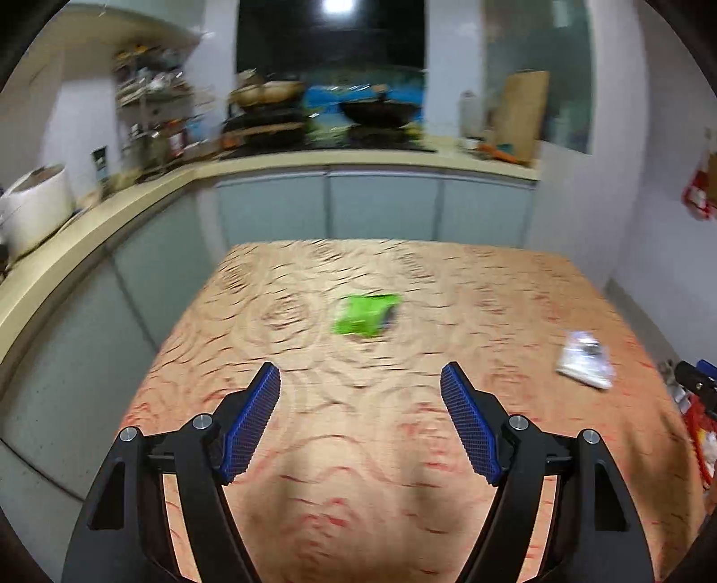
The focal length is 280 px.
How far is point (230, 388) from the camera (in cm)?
22.6
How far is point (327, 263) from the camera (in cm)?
40.3
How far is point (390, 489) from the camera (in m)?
0.160
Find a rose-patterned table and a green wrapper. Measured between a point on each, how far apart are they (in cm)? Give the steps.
Rose-patterned table: pixel (358, 471), depth ≈ 17.2 cm
Green wrapper: pixel (365, 314), depth ≈ 27.8 cm
Gap across the image ≈ 10.9 cm
Depth gap = 27.8 - 17.2 = 10.6 cm
Total distance = √(gap across the image² + depth gap²) = √(10.9² + 10.6²) = 15.2 cm
